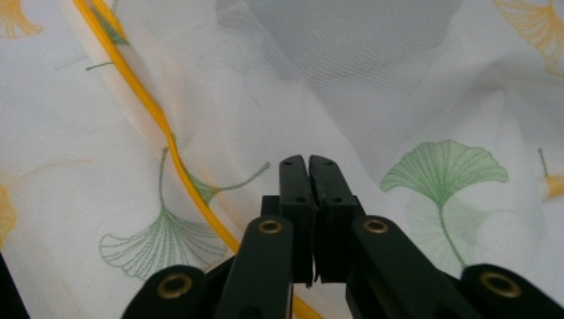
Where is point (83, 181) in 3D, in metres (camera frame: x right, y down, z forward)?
(-0.093, 0.010, 0.135)

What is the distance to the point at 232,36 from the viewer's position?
186 millimetres

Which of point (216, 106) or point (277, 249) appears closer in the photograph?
point (277, 249)

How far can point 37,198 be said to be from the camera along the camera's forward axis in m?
0.129

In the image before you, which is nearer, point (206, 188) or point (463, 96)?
point (206, 188)

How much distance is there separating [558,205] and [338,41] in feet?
0.545

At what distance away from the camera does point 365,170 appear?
0.163 meters

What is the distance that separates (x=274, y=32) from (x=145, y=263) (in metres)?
0.153

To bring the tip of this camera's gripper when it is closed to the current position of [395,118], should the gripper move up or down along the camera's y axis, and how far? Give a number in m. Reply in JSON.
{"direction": "up", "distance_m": 0.031}

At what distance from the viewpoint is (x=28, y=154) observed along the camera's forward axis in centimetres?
13.7

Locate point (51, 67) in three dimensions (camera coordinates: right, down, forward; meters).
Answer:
(-0.128, -0.051, 0.160)

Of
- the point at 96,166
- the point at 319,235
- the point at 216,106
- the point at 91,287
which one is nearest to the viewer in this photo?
the point at 319,235

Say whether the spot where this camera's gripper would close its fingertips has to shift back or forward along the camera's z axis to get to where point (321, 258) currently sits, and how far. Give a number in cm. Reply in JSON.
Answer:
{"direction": "back", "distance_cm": 3.1}

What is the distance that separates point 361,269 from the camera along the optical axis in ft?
0.222

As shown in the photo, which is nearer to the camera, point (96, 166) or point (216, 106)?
point (96, 166)

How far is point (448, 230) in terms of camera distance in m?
0.153

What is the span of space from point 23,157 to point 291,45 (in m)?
0.156

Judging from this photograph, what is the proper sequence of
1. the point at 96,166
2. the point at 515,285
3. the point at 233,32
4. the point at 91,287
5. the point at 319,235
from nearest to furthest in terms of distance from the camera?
the point at 515,285
the point at 319,235
the point at 91,287
the point at 96,166
the point at 233,32

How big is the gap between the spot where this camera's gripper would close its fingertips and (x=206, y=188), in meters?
0.056

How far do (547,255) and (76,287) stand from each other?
0.231 metres

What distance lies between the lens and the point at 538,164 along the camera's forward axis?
179 mm

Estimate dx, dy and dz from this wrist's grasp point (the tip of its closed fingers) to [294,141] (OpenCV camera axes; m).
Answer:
(-0.001, -0.016, 0.050)

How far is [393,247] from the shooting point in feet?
0.206

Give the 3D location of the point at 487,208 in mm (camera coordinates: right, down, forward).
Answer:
(115, 27, 161)

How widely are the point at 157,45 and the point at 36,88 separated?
0.222ft

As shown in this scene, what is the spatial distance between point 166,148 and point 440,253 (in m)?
0.150

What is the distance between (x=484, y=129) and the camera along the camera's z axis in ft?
0.600
